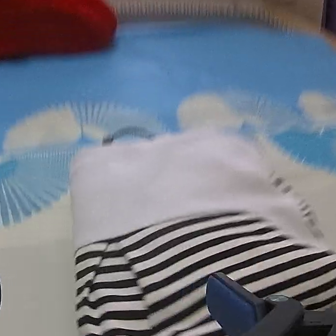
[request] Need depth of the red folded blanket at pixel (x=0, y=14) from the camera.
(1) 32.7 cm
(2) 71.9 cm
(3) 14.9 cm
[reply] (2) 71.9 cm
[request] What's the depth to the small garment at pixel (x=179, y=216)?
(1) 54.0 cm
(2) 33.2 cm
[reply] (2) 33.2 cm
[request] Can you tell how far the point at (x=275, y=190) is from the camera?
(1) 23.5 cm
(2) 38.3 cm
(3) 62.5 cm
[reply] (2) 38.3 cm
